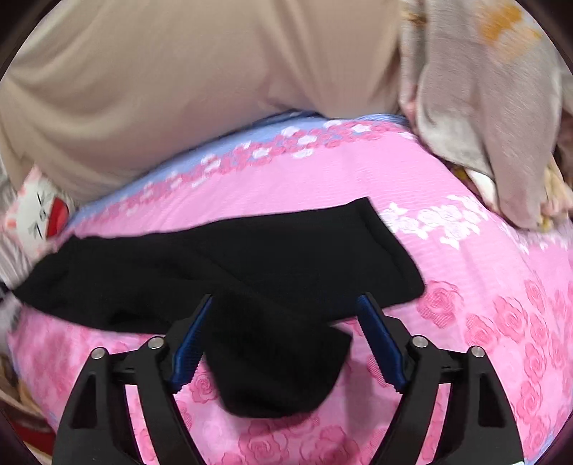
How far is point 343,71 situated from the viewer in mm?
335

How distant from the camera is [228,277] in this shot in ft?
0.609

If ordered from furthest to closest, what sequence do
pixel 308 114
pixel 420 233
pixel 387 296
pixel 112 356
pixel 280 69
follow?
pixel 308 114 > pixel 280 69 > pixel 420 233 > pixel 387 296 > pixel 112 356

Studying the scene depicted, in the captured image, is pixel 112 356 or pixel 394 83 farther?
pixel 394 83

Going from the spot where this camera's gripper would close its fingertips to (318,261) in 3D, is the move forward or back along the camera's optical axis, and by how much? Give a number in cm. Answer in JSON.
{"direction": "forward", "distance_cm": 5.5}

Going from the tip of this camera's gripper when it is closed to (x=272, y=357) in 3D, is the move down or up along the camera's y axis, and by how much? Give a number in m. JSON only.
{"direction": "down", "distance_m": 0.038}

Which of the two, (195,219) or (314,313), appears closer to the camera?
(314,313)

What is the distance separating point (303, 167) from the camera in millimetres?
310

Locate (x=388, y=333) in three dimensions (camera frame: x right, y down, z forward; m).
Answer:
(0.040, 0.037, 0.077)

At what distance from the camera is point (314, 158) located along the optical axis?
0.321 meters

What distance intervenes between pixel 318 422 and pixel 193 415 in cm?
8.8

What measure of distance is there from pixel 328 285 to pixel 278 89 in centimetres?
42.7

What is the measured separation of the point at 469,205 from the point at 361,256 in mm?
158

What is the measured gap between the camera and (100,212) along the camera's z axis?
501mm

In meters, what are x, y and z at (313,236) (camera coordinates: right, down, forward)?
(0.023, -0.004, 0.203)

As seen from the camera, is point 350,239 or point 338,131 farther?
point 338,131

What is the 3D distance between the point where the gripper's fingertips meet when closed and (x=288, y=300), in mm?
39

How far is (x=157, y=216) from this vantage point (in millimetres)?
341

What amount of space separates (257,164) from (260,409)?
343mm

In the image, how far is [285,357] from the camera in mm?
128

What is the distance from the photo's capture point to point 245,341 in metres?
0.136

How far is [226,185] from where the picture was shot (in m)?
0.336

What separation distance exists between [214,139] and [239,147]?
0.425 feet

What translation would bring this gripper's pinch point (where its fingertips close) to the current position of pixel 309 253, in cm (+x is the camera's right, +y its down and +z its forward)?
(1.7, -2.6, 6.2)

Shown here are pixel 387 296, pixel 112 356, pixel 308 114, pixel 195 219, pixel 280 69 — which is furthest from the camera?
pixel 308 114

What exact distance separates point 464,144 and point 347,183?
0.186m

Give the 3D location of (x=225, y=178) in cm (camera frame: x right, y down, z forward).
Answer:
(-10.4, -10.5, 35.3)
